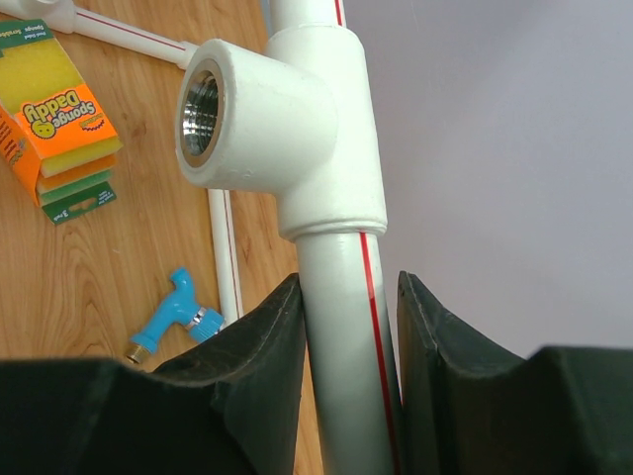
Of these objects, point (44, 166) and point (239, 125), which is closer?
point (239, 125)

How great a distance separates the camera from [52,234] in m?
0.42

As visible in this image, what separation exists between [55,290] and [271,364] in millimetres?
403

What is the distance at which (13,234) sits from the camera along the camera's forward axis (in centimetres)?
40.3

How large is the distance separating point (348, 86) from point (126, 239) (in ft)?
1.34

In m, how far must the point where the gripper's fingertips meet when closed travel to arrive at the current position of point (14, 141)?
0.36

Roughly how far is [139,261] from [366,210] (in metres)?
0.41

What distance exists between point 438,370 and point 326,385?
0.171 ft

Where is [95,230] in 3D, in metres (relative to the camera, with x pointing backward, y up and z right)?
(-0.451, 0.008, -0.225)

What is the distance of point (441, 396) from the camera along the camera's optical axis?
66mm

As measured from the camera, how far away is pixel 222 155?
101 mm

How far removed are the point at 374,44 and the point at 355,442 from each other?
1.912 feet

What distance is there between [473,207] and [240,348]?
1.597 feet

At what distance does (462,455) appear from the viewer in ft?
0.19

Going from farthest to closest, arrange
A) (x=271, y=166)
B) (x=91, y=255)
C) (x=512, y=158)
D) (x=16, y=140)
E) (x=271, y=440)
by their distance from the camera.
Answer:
(x=512, y=158) > (x=91, y=255) > (x=16, y=140) > (x=271, y=166) > (x=271, y=440)

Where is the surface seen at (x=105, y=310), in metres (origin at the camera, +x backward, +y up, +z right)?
(-0.440, -0.073, -0.210)

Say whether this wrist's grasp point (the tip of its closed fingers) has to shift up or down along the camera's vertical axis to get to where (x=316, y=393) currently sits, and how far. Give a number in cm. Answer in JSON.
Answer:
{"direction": "down", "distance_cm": 2.7}

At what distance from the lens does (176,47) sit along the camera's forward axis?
0.53 meters

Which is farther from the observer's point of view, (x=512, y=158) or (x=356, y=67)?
(x=512, y=158)

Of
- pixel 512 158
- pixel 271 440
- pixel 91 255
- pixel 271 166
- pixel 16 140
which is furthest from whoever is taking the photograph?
pixel 512 158

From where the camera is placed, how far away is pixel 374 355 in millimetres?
115

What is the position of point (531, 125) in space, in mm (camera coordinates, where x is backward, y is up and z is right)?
(-459, 127, 243)

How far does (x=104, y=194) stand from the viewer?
0.46 metres

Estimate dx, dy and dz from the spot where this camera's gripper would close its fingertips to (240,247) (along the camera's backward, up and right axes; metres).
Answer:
(-0.417, 0.004, -0.104)

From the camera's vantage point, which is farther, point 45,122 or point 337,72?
point 45,122

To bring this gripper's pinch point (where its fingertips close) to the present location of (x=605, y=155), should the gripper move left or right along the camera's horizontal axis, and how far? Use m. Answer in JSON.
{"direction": "right", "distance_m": 0.294}

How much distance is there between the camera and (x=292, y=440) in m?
0.12
